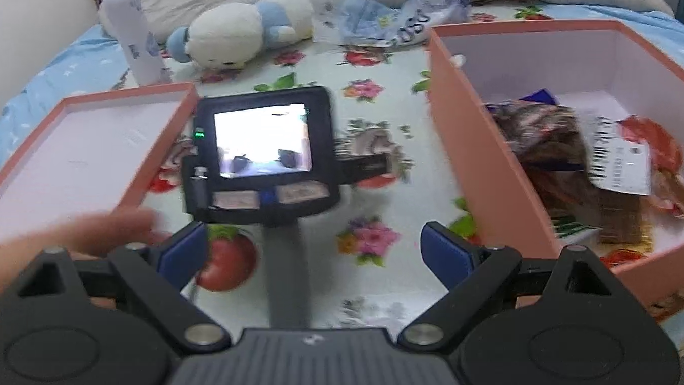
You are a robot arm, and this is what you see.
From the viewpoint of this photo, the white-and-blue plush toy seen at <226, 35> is 56.8 centimeters away.
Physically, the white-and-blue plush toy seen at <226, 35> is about 26.2 centimeters in length.
